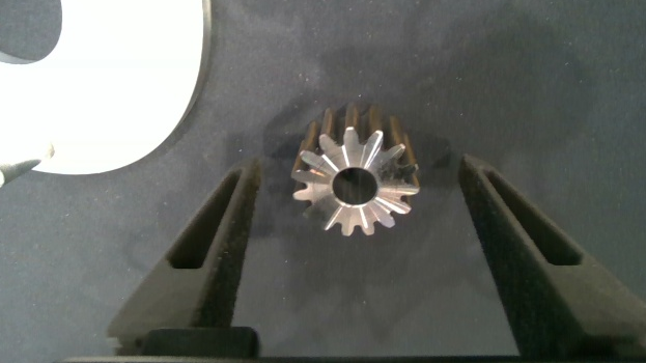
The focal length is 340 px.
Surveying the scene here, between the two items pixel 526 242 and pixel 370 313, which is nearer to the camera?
pixel 526 242

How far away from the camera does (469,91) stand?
0.12 m

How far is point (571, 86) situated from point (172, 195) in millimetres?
161

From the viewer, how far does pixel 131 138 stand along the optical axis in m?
0.13

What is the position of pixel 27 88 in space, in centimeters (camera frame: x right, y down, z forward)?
(-10.5, -3.3, 12.0)

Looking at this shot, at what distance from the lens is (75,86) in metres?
0.12

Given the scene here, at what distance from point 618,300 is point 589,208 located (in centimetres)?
8.6

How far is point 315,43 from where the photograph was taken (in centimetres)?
11.2

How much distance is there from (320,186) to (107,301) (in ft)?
0.54

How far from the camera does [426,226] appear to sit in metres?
0.15

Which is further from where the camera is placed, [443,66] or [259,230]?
[259,230]

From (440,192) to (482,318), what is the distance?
86 mm

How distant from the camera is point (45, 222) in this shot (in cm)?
16.6

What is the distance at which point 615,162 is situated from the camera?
12.5 centimetres

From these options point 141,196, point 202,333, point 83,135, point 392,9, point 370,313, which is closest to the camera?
point 202,333

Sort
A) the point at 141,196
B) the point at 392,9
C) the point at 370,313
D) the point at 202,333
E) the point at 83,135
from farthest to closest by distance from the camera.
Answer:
the point at 370,313
the point at 141,196
the point at 83,135
the point at 392,9
the point at 202,333

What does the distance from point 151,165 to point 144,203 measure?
2.2 centimetres

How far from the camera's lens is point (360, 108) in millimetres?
122

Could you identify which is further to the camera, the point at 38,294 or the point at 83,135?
the point at 38,294

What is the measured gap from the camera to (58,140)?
0.13 m

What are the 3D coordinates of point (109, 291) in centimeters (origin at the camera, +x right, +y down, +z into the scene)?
(-12.0, 6.2, 19.0)

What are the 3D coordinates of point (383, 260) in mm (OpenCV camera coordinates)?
(29, 38, 160)

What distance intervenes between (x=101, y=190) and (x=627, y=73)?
209mm
